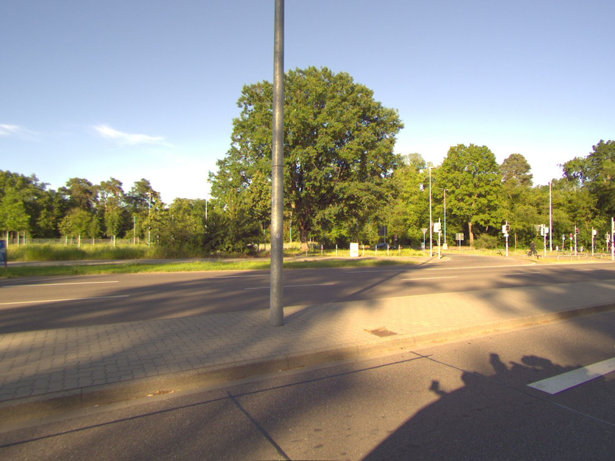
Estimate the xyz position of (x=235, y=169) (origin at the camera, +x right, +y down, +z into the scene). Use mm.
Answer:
(-7943, -6446, 41209)

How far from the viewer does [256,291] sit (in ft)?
30.5

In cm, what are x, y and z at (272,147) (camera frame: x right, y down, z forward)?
(-52, -118, 559)

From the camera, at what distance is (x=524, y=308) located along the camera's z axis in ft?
23.8

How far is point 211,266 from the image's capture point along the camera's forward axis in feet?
55.8

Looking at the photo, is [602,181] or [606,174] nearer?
[602,181]

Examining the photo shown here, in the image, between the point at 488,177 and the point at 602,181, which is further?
the point at 488,177

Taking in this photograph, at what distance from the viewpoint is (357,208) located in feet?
162

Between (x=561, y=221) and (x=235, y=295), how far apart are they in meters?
84.4

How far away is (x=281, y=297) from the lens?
8711mm

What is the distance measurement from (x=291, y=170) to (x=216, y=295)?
3428 centimetres

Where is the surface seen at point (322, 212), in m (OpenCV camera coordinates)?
(1.64, -1.93, 43.01)

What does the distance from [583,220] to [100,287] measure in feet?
284

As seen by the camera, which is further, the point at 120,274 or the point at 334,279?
the point at 120,274

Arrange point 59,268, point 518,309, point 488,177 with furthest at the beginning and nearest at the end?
point 488,177, point 59,268, point 518,309

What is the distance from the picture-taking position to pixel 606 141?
78091mm

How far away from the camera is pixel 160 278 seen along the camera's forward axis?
1202 centimetres

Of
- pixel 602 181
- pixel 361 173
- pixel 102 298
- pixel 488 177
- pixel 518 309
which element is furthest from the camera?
pixel 488 177

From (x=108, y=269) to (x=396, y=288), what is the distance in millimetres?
11343

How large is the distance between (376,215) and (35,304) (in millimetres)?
38717

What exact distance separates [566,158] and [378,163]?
63013 millimetres

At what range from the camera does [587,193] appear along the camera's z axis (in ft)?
251

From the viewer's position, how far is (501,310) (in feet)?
22.9
